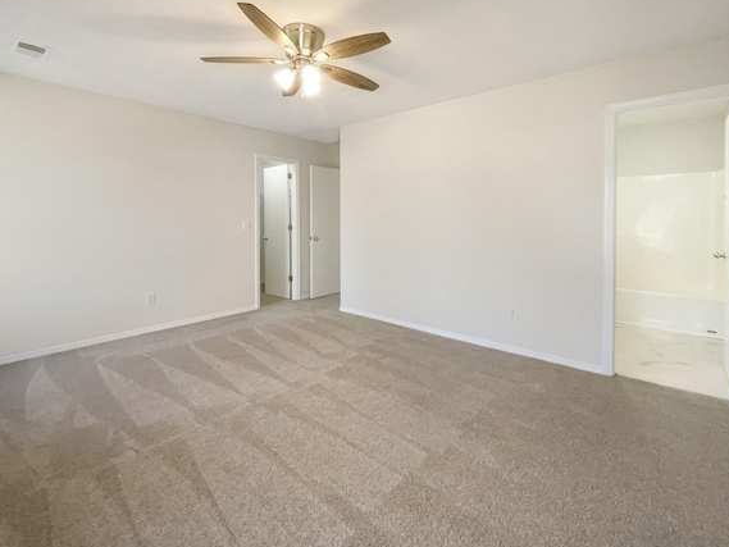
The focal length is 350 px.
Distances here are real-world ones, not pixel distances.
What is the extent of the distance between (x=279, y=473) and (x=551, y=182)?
2918mm

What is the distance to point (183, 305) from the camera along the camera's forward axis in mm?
4156

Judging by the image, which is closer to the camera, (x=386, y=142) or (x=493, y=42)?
(x=493, y=42)

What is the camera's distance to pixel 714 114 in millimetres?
3871

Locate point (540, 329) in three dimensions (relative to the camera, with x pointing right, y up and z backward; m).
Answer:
(1.56, -0.50, -3.10)

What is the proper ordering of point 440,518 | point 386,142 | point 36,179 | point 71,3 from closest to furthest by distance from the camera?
point 440,518 → point 71,3 → point 36,179 → point 386,142

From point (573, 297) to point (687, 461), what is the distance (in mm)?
1375

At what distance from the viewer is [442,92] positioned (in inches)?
129

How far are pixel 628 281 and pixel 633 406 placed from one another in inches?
117

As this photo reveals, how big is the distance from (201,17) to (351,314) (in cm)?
335

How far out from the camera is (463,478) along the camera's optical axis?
1650 mm

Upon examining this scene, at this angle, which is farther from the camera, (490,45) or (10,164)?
(10,164)

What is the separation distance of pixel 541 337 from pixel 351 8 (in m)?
2.87

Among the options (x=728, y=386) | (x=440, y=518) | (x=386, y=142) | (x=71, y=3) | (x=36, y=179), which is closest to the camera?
(x=440, y=518)

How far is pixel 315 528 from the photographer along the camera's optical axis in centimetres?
138

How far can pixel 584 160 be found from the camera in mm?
2762

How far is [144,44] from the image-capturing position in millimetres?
2413

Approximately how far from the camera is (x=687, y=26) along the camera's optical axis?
2102 mm

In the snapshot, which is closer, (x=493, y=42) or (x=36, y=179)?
(x=493, y=42)

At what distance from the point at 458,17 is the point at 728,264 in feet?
8.80

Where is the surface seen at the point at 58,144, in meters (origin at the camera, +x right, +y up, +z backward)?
(-2.75, 1.16, -3.18)

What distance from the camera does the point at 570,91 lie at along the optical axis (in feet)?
9.17

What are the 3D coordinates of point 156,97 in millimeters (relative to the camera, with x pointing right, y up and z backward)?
(-2049, 1737, -3482)
